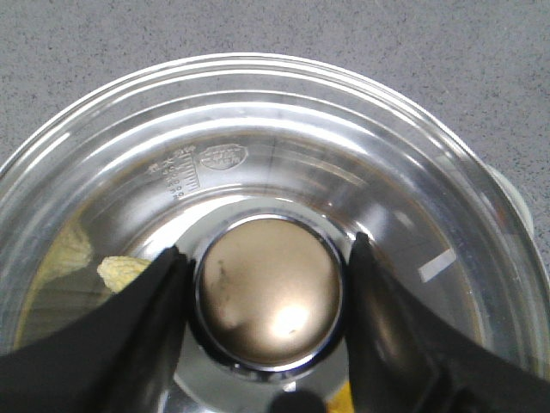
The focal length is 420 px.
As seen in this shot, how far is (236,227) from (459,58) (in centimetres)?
40.7

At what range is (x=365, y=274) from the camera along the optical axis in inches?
4.16

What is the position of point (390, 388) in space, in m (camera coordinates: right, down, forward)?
(0.023, 0.040, 0.085)

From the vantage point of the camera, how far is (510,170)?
1.248 feet

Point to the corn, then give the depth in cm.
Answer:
(125,271), 23.7 cm

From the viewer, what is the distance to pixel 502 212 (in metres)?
0.201

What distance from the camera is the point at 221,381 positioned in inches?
4.39

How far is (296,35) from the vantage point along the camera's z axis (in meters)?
0.440

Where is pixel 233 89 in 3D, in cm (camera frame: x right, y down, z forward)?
(-2.3, -5.4, 23.0)

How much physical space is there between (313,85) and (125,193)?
11.9 centimetres

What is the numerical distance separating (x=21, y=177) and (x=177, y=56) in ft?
0.843

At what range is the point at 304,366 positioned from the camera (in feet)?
0.345

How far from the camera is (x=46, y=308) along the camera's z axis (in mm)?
203

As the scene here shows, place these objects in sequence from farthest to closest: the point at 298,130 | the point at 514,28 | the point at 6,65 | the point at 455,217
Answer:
the point at 514,28 > the point at 6,65 > the point at 298,130 > the point at 455,217

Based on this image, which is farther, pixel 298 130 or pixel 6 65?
pixel 6 65

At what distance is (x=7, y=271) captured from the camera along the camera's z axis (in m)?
0.186

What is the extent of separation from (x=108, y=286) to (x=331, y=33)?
13.20 inches

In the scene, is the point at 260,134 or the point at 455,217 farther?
the point at 260,134
